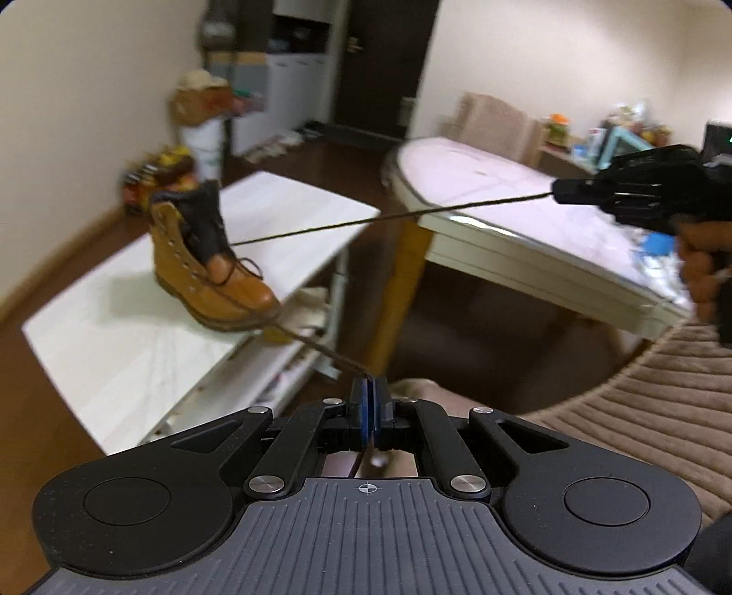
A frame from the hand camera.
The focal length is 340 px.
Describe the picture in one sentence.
Two black grippers, one at the bottom and one at the right, hold the ends of a lace from a tan boot standing on a white surface in a room.

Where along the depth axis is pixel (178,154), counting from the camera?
It's roughly 1.79 meters from the lens.

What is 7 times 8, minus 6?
It is 50.

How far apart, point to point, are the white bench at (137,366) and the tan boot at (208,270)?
I get 0.19 meters.

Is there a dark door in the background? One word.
Yes

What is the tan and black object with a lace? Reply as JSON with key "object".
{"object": "boot"}

